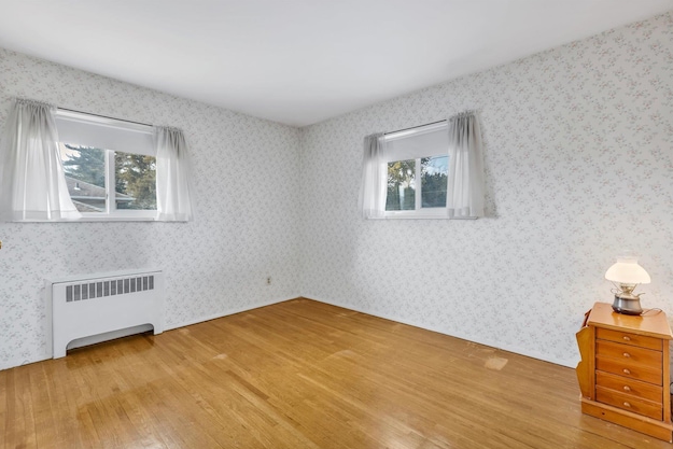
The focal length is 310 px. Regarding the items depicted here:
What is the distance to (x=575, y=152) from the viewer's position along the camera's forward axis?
2.55 metres

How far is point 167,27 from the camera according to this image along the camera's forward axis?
2.26 metres

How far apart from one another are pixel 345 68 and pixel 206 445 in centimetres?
302

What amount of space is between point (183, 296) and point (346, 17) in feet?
10.5

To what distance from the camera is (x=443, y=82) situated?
128 inches

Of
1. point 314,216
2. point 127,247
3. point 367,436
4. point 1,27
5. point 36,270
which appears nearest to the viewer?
point 367,436

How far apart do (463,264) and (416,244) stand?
1.83ft

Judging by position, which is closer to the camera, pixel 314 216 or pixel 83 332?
pixel 83 332

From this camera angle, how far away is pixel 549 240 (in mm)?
2670

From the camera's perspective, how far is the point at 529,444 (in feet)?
5.54

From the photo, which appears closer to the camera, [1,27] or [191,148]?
[1,27]

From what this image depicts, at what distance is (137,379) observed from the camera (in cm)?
235

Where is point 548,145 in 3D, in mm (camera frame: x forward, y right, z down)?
(2666, 1789, -662)

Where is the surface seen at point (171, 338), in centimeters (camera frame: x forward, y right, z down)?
(317, -167, 116)

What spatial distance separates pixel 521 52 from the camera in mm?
2675

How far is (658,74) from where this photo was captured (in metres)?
2.24

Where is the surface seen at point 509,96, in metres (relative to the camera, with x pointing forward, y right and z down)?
(2.85, 1.56, -1.16)

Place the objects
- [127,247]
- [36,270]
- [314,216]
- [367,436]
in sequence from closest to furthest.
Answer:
[367,436] < [36,270] < [127,247] < [314,216]

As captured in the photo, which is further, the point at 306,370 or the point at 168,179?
the point at 168,179

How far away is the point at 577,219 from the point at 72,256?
4.36 meters

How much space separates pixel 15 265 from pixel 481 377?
384 centimetres

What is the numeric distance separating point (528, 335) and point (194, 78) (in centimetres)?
392

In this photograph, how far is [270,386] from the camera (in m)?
2.27
